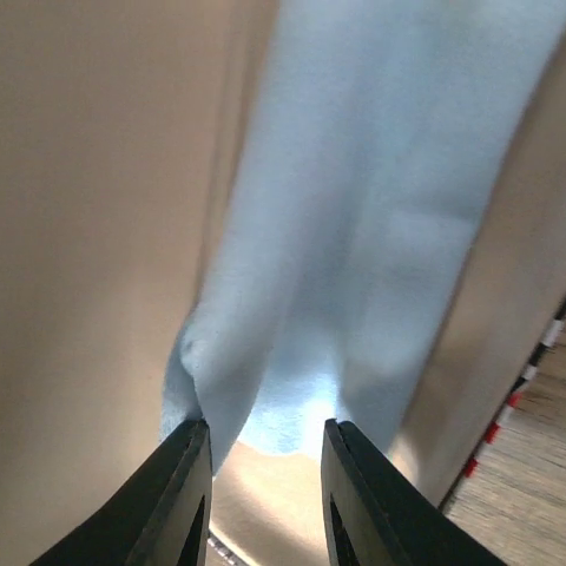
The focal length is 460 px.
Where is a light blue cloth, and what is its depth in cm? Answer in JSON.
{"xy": [393, 100], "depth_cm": 8.2}
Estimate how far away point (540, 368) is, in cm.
8.9
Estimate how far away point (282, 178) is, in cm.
9.2
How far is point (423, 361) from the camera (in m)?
0.096
